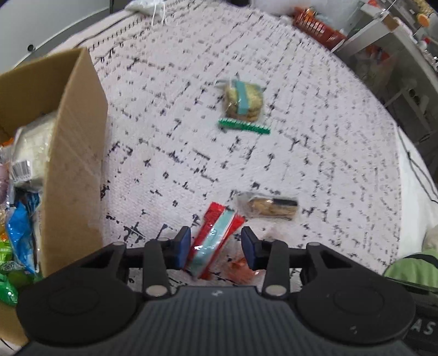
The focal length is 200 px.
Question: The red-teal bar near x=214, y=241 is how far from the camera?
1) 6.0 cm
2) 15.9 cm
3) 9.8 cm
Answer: 2)

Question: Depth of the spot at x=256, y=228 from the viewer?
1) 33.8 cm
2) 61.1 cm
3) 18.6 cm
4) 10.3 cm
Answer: 3)

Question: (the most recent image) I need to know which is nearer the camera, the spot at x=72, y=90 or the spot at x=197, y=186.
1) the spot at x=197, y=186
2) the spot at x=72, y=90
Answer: 2)

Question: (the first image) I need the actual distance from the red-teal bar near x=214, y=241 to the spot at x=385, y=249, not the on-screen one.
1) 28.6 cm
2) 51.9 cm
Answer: 1)

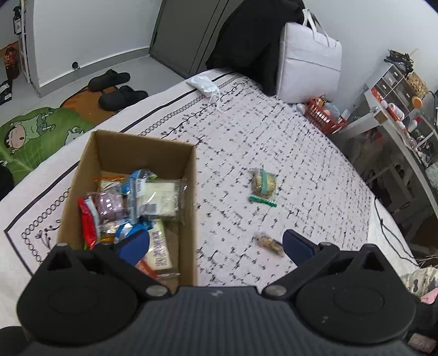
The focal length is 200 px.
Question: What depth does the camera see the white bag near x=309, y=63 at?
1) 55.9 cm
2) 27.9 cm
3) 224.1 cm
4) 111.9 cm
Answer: 1)

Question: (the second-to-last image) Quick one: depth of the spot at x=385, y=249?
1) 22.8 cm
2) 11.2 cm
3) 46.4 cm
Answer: 1)

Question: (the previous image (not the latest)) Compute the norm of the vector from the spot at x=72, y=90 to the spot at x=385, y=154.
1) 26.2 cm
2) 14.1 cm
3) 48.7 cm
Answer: 3)

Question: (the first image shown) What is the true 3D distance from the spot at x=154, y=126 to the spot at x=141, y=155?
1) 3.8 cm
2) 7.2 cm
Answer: 1)

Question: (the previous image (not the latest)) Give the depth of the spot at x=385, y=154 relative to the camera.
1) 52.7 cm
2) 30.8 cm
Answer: 2)

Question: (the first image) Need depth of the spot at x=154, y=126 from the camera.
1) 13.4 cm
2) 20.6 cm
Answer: 2)

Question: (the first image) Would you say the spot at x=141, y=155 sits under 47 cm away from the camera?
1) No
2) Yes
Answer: 2)

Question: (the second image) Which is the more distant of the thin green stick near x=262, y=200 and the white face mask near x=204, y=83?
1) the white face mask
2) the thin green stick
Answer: 1)

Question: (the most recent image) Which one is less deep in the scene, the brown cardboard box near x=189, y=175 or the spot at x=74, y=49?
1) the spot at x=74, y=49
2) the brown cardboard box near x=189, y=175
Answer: 2)

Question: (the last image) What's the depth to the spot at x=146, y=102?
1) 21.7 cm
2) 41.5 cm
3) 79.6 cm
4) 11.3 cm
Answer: 2)

